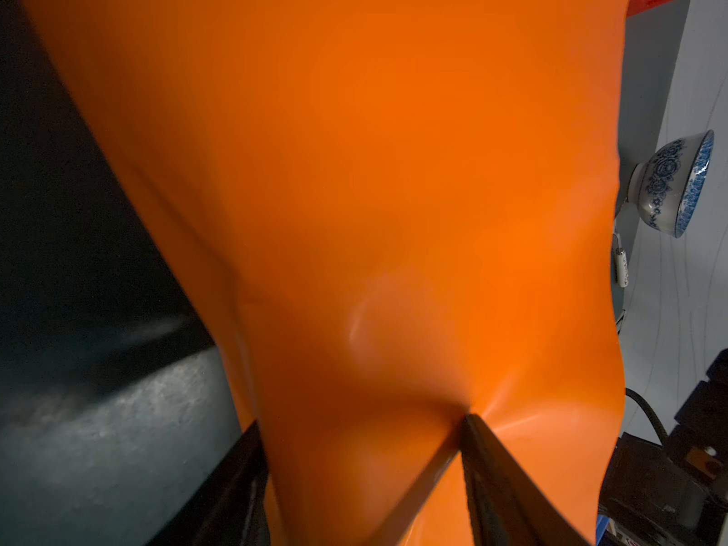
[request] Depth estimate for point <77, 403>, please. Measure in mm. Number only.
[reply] 94
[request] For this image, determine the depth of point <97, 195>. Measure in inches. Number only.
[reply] 3.3
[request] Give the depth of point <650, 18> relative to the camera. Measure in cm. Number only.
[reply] 30.9
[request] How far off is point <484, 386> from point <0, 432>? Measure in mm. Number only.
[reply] 137
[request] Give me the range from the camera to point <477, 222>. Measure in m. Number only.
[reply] 0.068
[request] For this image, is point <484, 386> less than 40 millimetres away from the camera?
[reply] No
